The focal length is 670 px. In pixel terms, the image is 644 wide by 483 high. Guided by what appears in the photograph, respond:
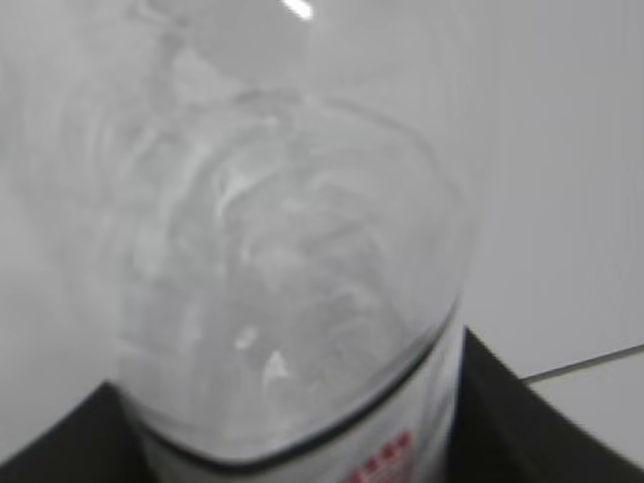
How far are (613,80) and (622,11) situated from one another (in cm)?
2.7

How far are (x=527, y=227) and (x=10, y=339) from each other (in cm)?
21.3

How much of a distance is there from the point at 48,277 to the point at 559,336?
8.33 inches

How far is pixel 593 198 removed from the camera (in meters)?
0.275

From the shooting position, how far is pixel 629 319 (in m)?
0.278

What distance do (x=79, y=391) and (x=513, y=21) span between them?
0.771ft

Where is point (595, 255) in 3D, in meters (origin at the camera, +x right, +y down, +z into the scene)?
(0.112, 0.005, 0.280)

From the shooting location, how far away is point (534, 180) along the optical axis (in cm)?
28.5

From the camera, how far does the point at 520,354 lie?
1.000 feet

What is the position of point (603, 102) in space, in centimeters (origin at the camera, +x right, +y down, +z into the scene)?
(11.2, -5.5, 26.9)

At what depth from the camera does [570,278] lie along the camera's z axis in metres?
0.286

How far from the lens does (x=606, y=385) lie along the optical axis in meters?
0.289

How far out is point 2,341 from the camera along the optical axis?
0.257 meters

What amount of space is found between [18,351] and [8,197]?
6.0cm

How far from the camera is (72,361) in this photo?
0.894 feet

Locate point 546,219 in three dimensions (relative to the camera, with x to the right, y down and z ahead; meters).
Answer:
(0.094, -0.009, 0.286)

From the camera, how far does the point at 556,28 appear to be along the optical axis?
0.897 ft
